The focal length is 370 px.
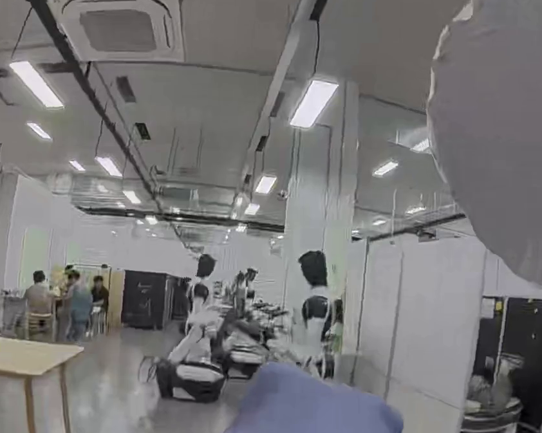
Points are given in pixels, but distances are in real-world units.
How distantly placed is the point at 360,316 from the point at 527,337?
6.290 ft

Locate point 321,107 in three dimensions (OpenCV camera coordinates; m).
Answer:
(0.593, -1.315, 4.290)

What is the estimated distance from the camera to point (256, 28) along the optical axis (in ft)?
16.771

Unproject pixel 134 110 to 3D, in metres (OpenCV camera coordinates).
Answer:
(-2.921, -2.450, 7.601)

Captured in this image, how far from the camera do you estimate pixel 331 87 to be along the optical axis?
3782 millimetres

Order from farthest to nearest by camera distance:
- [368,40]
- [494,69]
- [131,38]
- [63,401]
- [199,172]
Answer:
[199,172]
[368,40]
[131,38]
[63,401]
[494,69]

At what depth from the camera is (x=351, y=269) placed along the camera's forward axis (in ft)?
14.624

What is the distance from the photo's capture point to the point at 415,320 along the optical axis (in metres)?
2.860

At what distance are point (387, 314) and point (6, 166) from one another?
7536mm

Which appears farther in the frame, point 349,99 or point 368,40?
point 349,99

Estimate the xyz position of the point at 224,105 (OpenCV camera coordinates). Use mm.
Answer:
(-903, -2297, 7312)

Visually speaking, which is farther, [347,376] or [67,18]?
[347,376]

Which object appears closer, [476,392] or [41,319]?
[476,392]

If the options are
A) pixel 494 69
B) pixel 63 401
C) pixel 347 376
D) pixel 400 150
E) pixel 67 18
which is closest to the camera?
pixel 494 69

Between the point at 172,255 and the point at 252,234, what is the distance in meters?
1.774

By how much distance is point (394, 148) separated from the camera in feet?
24.471

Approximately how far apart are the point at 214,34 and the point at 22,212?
4843mm

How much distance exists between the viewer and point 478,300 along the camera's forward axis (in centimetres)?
220.2

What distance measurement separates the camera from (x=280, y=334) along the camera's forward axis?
2.312 meters

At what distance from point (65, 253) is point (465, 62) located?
784.3 cm

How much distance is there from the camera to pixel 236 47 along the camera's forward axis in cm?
562.6

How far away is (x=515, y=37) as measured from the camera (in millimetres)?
731

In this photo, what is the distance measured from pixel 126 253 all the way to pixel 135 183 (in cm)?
161.5
